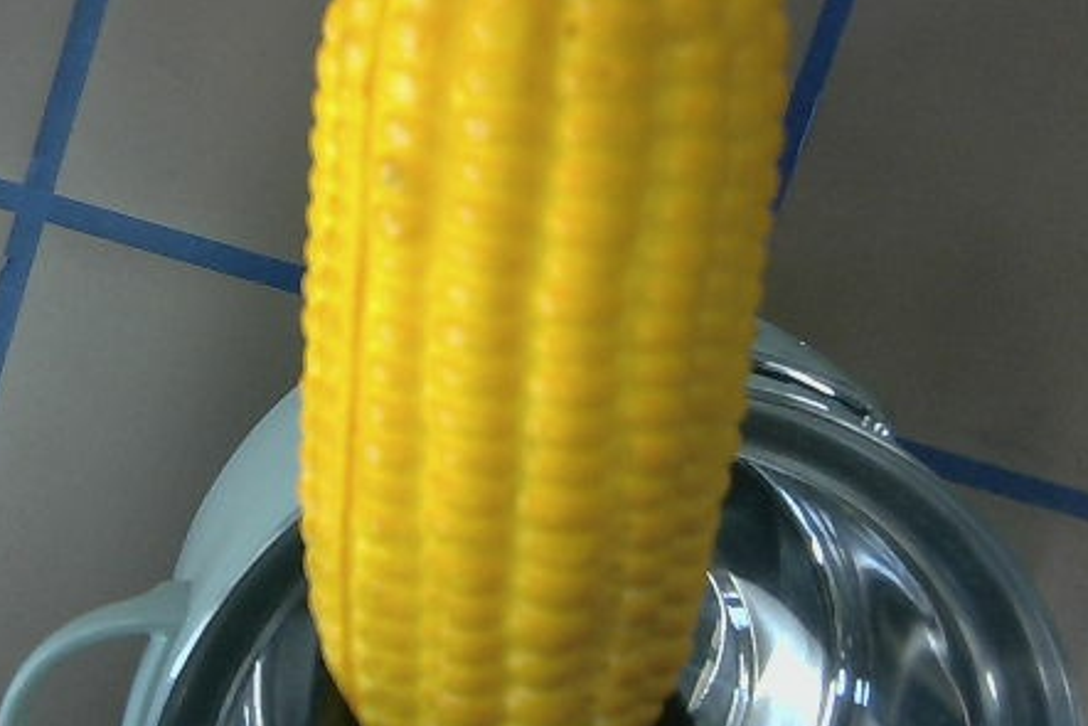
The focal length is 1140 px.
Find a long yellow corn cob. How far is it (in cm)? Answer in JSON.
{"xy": [550, 102], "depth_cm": 10.3}
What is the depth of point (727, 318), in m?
0.12
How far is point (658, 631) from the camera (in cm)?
12.3
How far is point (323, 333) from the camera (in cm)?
12.3
